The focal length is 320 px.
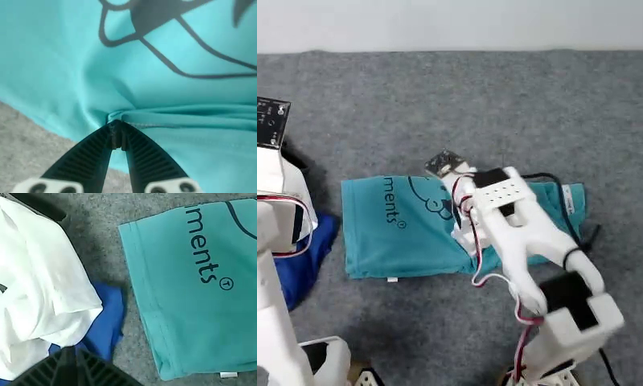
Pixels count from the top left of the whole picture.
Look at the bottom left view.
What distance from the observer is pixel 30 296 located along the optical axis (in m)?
0.20

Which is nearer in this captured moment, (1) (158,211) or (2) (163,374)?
(2) (163,374)

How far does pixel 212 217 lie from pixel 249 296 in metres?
0.07

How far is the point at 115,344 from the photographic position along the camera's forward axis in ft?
0.92

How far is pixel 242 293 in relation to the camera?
0.928ft

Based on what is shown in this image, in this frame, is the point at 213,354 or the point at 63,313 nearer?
the point at 63,313

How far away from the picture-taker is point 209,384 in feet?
0.92

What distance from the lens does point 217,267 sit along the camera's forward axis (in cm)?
28.8

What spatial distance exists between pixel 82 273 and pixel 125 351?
8.8cm

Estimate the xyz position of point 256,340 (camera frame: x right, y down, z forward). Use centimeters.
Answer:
(10.4, 4.2, 27.3)

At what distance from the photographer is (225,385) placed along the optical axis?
280 millimetres

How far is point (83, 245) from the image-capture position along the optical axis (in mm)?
307

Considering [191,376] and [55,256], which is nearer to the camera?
[55,256]

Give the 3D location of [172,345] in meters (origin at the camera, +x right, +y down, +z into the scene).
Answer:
(0.037, 0.047, 0.268)

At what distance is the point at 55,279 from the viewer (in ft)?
0.71

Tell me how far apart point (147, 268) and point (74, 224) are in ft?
0.28

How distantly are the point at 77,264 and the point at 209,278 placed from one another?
11.9 cm
